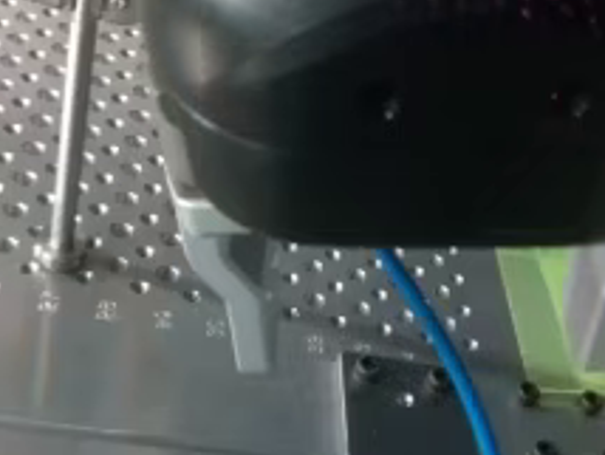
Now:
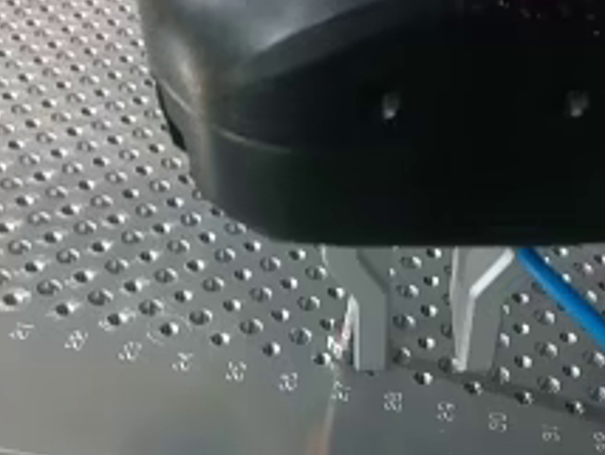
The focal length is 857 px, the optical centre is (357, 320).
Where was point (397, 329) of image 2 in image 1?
[114, 238]
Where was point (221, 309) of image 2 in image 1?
out of view
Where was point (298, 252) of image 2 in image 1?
[8, 156]
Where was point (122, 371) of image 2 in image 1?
out of view
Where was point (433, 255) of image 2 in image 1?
[158, 163]
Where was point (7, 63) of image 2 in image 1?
out of view
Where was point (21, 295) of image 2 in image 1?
out of view
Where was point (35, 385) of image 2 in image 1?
out of view
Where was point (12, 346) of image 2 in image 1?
out of view
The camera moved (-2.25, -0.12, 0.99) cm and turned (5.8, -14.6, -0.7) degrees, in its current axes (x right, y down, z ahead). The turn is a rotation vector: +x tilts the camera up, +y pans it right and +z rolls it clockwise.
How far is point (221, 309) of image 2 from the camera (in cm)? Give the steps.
Match in image 1: out of view, so can't triangulate
Estimated depth ≈ 34.2 cm
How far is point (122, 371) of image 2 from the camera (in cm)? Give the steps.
Match in image 1: out of view, so can't triangulate
Estimated depth ≈ 31.0 cm
